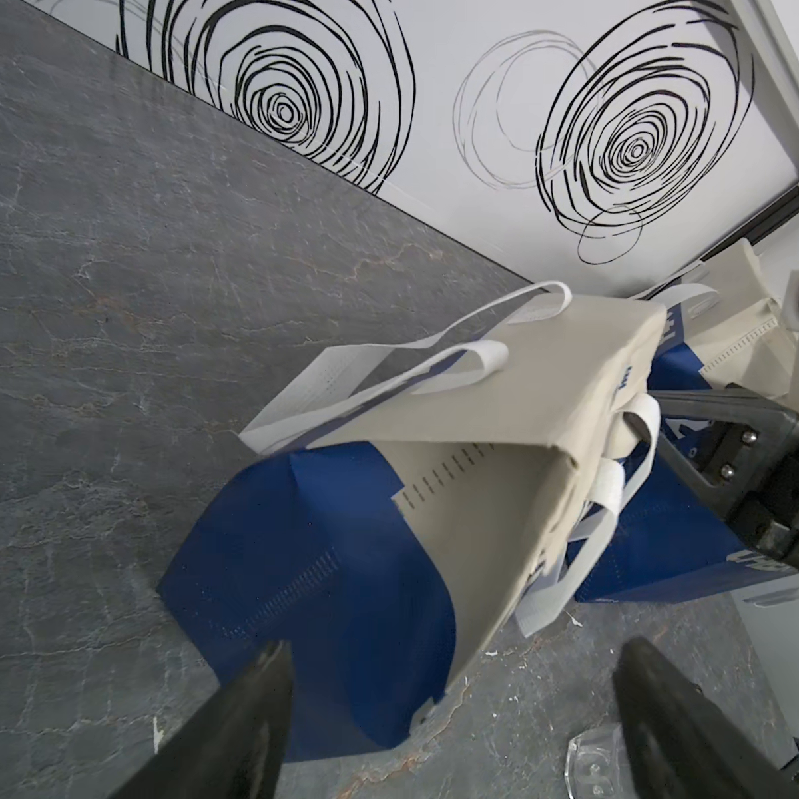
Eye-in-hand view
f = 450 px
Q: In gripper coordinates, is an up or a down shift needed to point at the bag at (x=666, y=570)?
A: Move the gripper down.
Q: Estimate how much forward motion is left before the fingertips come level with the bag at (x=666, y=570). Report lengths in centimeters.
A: About 23.8cm along the axis.
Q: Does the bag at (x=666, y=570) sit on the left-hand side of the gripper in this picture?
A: no
